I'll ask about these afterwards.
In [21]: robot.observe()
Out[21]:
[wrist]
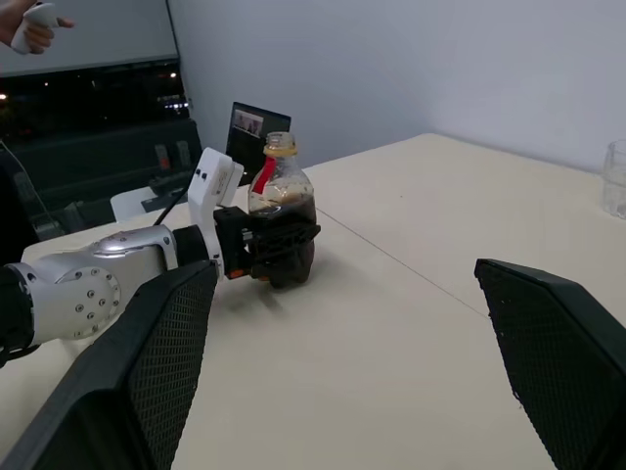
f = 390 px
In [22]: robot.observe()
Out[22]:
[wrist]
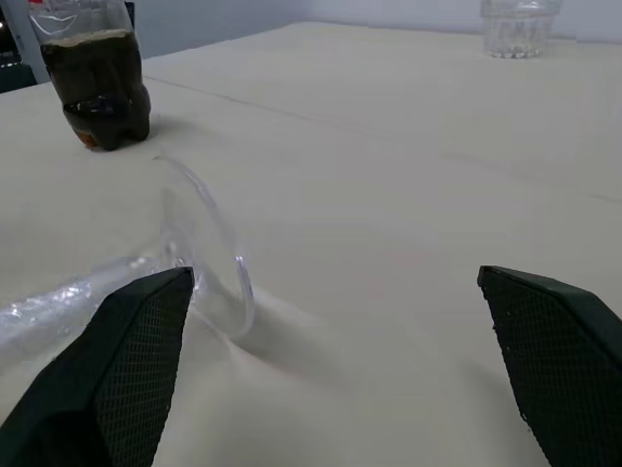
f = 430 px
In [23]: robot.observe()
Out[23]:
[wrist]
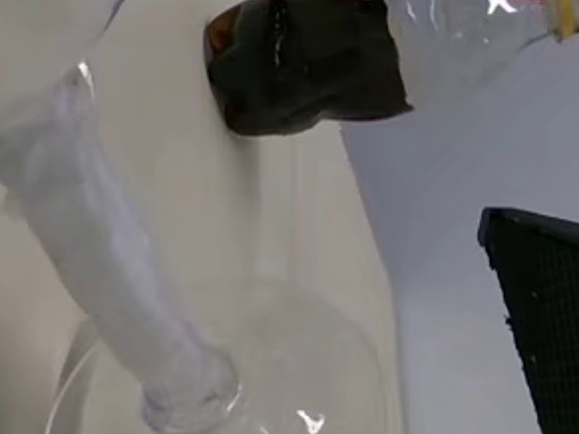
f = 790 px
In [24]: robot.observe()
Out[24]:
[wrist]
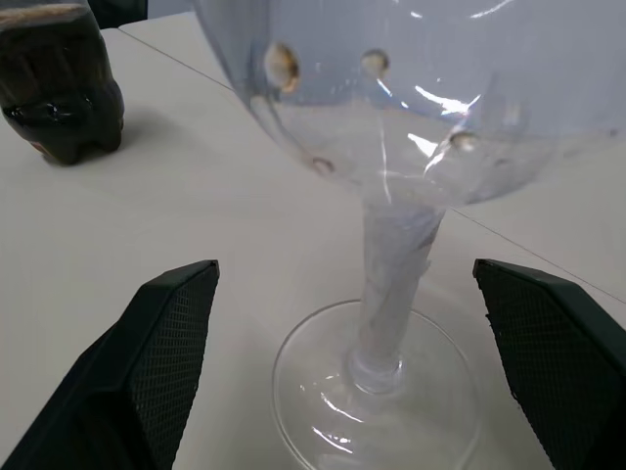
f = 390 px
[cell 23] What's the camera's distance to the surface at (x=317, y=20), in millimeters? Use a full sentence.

Along the camera's viewing axis, the surface at (x=317, y=20) is 324 mm out.

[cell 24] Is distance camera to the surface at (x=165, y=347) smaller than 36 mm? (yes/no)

no

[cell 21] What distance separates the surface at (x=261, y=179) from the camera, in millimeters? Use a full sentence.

Along the camera's viewing axis, the surface at (x=261, y=179) is 347 mm out.

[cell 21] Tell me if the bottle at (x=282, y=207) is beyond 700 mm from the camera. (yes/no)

no

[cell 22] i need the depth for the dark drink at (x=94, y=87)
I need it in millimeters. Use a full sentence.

The estimated depth of the dark drink at (x=94, y=87) from the camera is 292 mm.

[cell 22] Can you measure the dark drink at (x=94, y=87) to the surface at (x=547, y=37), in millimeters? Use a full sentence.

A straight line from the dark drink at (x=94, y=87) to the surface at (x=547, y=37) would be 444 mm long.

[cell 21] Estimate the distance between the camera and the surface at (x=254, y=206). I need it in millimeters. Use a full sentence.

The distance from the camera to the surface at (x=254, y=206) is 352 mm.

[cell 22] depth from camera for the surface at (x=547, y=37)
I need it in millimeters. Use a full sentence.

The distance between the lens and the surface at (x=547, y=37) is 454 mm.

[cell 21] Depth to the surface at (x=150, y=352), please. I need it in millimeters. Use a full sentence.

The surface at (x=150, y=352) appears at a camera distance of 63 mm.

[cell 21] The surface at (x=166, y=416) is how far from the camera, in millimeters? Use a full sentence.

From the look of it, the surface at (x=166, y=416) is 67 mm from the camera.

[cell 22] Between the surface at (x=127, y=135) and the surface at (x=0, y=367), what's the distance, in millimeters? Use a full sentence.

As the crow flies, the surface at (x=127, y=135) to the surface at (x=0, y=367) is 217 mm.

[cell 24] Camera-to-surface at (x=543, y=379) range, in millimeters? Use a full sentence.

The camera depth at the surface at (x=543, y=379) is 72 mm.

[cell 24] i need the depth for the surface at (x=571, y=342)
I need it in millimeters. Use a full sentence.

Relative to the camera, the surface at (x=571, y=342) sits at a depth of 65 mm.

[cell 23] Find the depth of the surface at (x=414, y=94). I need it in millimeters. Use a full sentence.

The surface at (x=414, y=94) has a depth from the camera of 339 mm.

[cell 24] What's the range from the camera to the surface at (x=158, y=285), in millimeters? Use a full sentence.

Relative to the camera, the surface at (x=158, y=285) sits at a depth of 74 mm.

